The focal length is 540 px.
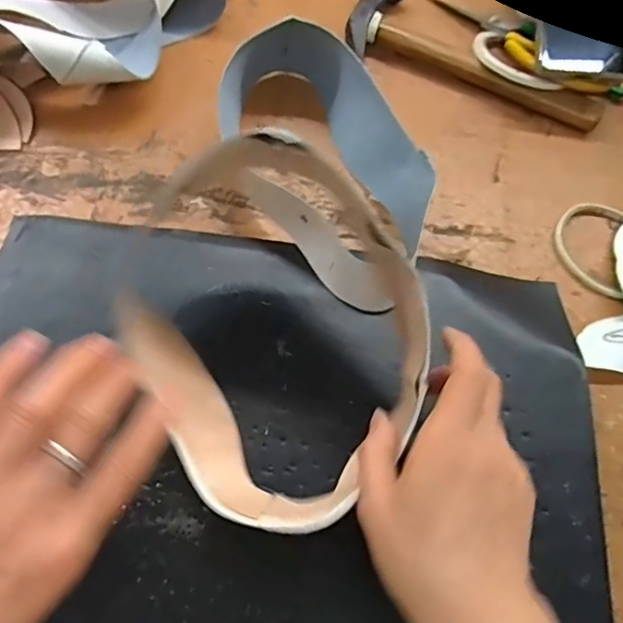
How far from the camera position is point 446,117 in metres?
0.50

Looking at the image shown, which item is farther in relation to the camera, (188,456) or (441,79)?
(441,79)

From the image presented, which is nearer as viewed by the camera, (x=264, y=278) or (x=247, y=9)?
(x=264, y=278)

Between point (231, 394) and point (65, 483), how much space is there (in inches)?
5.57

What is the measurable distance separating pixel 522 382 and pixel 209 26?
41.5 cm

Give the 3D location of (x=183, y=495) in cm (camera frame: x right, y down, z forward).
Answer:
(-7.9, 11.3, 32.1)

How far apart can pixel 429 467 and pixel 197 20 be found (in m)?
0.45

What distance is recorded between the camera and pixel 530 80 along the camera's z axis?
49.3 centimetres

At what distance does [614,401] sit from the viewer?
0.40 meters

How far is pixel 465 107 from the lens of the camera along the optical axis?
1.647 feet

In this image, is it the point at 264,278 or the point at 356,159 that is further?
the point at 356,159

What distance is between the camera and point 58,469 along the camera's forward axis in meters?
0.21

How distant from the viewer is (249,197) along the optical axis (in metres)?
0.44

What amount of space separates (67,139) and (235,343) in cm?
24.1

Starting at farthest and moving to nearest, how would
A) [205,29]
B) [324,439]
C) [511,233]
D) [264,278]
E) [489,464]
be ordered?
[205,29] > [511,233] > [264,278] > [324,439] > [489,464]

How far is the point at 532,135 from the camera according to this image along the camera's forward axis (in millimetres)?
498

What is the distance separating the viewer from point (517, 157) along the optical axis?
0.49m

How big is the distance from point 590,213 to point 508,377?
0.582 ft

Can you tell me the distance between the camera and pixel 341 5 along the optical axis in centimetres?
54.3

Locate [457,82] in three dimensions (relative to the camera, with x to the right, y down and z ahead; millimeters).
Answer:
(130, -206, 509)

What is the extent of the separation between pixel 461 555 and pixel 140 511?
0.18 metres

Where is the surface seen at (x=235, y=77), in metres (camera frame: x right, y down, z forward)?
(-0.063, -0.193, 0.448)

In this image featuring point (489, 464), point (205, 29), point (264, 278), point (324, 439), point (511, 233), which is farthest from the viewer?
point (205, 29)
